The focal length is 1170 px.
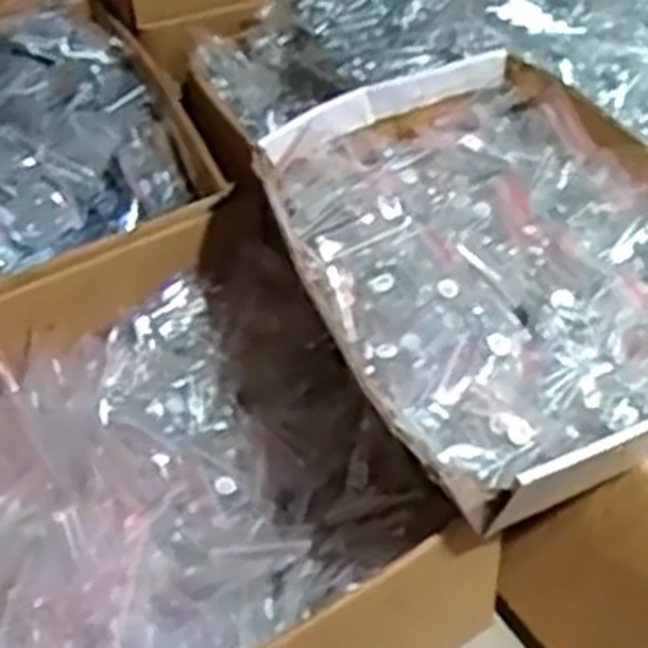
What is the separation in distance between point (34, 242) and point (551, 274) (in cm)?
31.6

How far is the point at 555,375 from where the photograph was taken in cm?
52.7

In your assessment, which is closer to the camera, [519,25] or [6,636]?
[6,636]

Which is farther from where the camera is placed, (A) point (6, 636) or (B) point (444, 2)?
(B) point (444, 2)

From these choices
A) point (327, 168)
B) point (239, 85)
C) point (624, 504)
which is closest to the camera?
point (624, 504)

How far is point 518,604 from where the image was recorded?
62.0 centimetres

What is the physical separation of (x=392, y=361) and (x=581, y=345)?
90 millimetres

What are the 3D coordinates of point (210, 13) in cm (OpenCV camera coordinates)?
(-7.8, -21.4, 79.2)

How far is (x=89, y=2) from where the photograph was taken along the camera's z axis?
0.792 meters

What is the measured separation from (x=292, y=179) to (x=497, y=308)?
0.134 meters

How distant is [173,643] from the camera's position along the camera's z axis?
577mm

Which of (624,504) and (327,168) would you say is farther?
(327,168)

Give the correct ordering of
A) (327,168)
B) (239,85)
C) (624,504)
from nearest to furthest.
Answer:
(624,504) < (327,168) < (239,85)

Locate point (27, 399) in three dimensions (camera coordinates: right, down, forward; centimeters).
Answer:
(-15.5, 3.8, 64.1)

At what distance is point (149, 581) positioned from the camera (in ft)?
1.910

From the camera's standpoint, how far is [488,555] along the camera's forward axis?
583 mm

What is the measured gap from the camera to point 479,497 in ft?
1.633

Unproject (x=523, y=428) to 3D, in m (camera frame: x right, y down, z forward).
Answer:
(0.087, 0.045, 0.513)

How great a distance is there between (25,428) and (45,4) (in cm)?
32.4

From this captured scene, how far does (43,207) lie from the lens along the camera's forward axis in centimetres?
71.5

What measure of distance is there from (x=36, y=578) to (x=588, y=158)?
13.38 inches

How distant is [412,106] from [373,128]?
24 millimetres

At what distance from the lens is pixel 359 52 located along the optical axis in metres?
0.660
